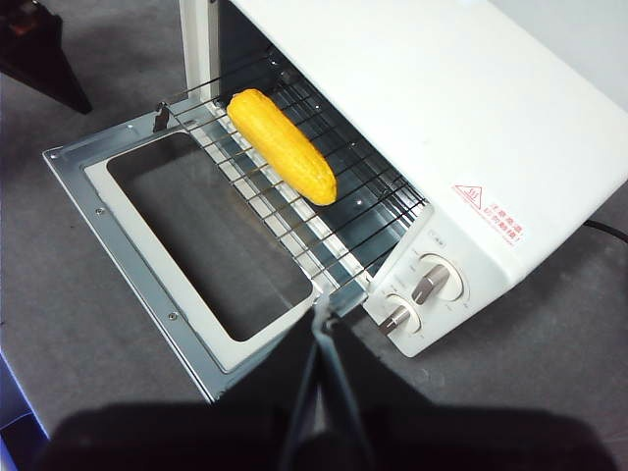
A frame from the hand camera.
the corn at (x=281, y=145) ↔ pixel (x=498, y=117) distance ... 17 cm
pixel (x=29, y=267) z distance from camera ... 40 cm
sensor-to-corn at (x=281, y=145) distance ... 38 cm
